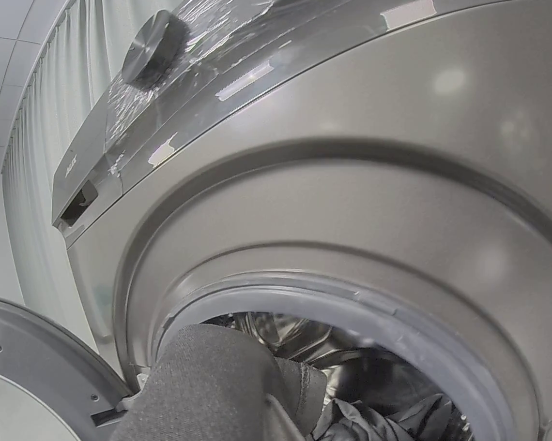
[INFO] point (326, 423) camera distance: 29.8 centimetres
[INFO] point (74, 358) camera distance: 19.3 centimetres
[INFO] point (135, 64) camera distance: 15.1 centimetres
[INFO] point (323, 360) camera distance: 42.9 centimetres
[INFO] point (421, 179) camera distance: 10.2 centimetres
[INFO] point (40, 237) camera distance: 163.6 centimetres
